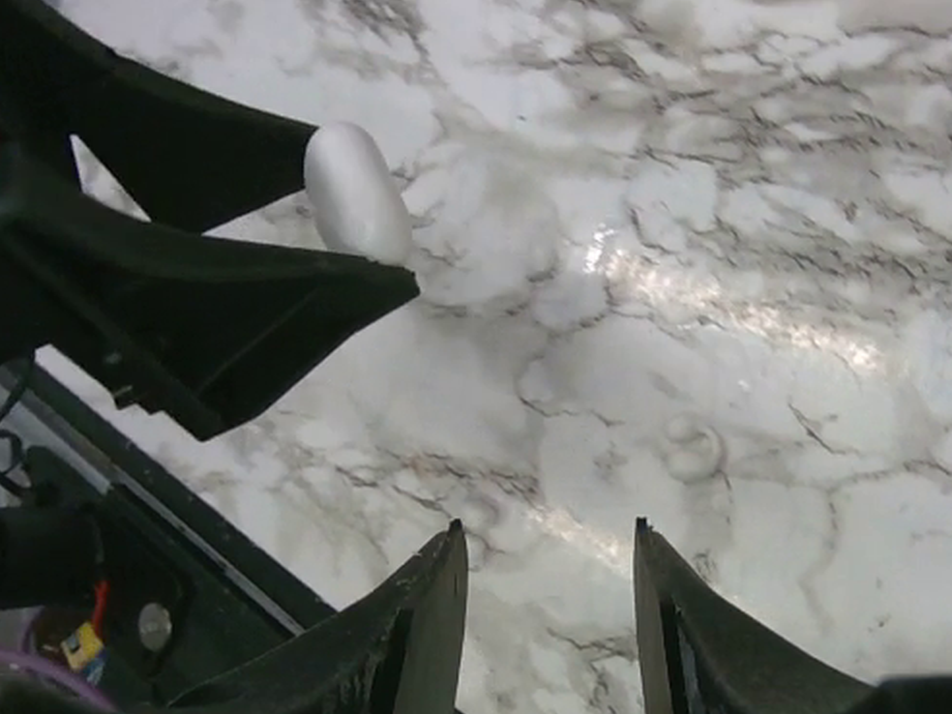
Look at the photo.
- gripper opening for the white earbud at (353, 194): 3 cm
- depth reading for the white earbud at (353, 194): 25 cm
